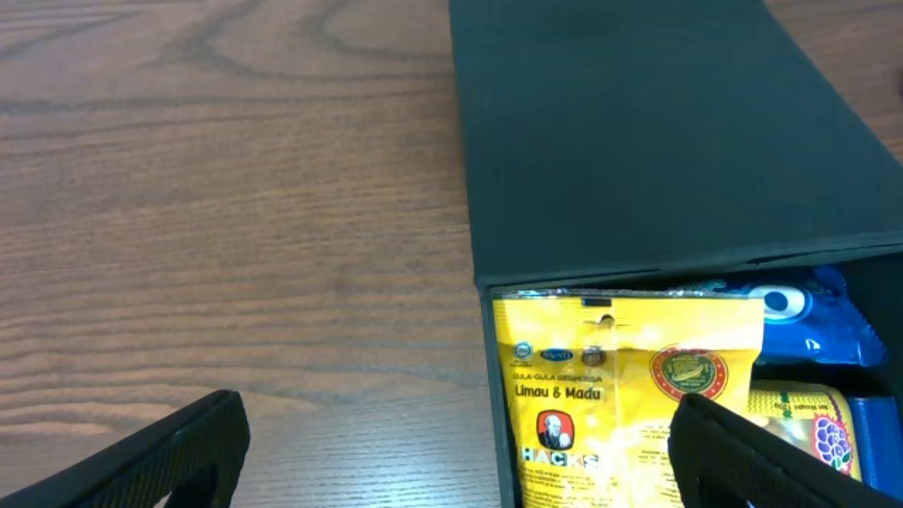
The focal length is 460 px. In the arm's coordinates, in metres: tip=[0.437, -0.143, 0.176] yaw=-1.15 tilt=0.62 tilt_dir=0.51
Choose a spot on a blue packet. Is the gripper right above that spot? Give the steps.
Blue packet: at (820, 332)
Spot straight below the gripper: (470, 361)
Gap right in the picture: about 0.176 m
Gap up in the picture: about 0.019 m
Picture right, in the arm's axes = (cos(yaw), sin(yaw)) = (cos(-1.15), sin(-1.15)) = (0.408, -0.913)
Picture up, in the arm's axes = (-sin(yaw), cos(yaw)) = (0.913, 0.408)
Move = gap right * picture right + gap up * picture up = 0.176 * (0.408, -0.913) + 0.019 * (0.913, 0.408) = (0.089, -0.153) m
New position = tip + move = (0.437, -0.143) + (0.089, -0.153) = (0.526, -0.296) m
Distance to move = sqrt(0.089^2 + (-0.153)^2) = 0.177 m
Lined up (within 0.02 m)? 0.177 >= 0.02, so no
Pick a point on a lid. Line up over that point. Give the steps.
Lid: at (672, 153)
Spot straight below the gripper: (470, 361)
Gap right in the picture: about 0.102 m
Gap up in the picture: about 0.107 m
Picture right, in the arm's axes = (cos(yaw), sin(yaw)) = (cos(-1.15), sin(-1.15)) = (0.408, -0.913)
Picture up, in the arm's axes = (-sin(yaw), cos(yaw)) = (0.913, 0.408)
Move = gap right * picture right + gap up * picture up = 0.102 * (0.408, -0.913) + 0.107 * (0.913, 0.408) = (0.139, -0.049) m
New position = tip + move = (0.437, -0.143) + (0.139, -0.049) = (0.576, -0.192) m
Distance to move = sqrt(0.139^2 + (-0.049)^2) = 0.147 m
Lined up before moving (within 0.02 m)? 0.147 >= 0.02, so no
